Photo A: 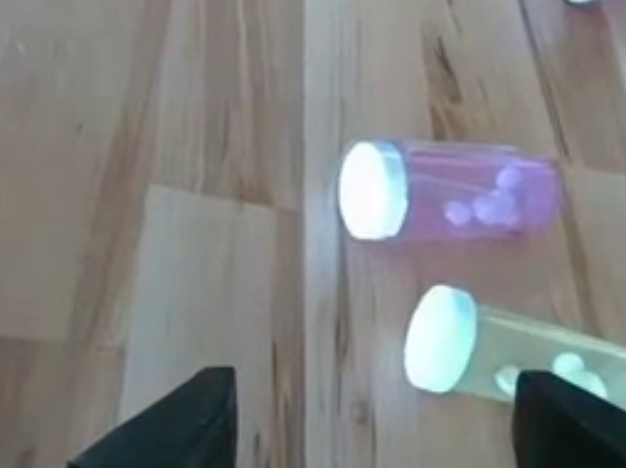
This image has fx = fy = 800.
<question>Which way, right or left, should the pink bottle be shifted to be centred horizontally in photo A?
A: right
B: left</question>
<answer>B: left</answer>
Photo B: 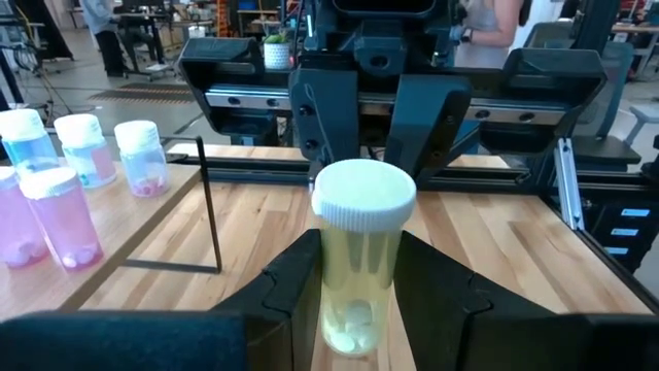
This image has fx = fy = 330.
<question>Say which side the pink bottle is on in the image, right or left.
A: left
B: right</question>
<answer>A: left</answer>
